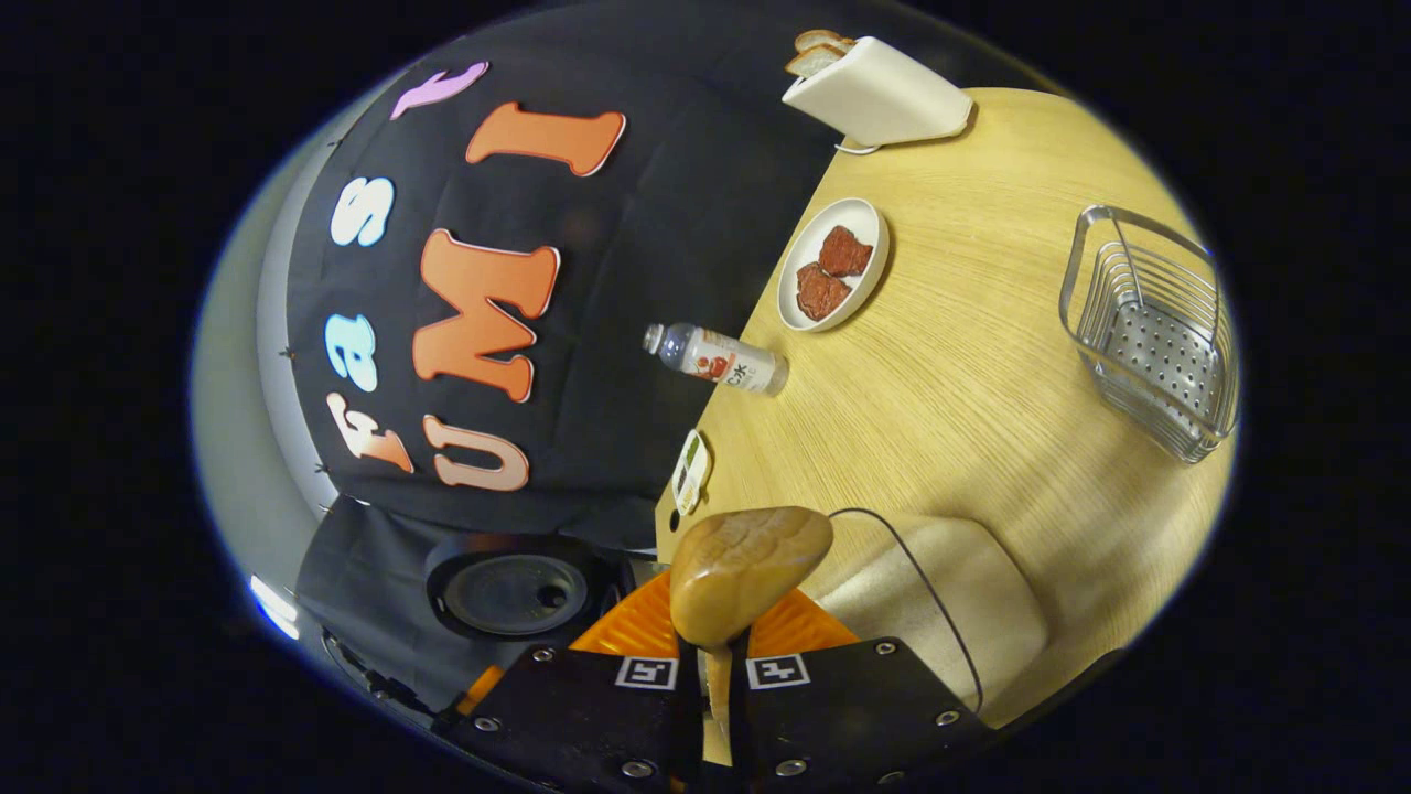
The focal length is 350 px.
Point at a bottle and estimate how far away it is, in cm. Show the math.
Location: (698, 351)
Endpoints: (645, 335), (785, 379)
Size in pixels = √((785 − 645)² + (379 − 335)²) = 147 px
Actual size ≈ 19.1 cm
Depth = focal length × actual size / size in pixels = 350 × 19.1 / 147 = 45.5 cm
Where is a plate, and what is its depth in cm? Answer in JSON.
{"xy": [850, 213], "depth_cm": 35.6}
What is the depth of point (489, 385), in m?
0.682
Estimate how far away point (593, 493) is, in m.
0.983
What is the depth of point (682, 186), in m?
0.516
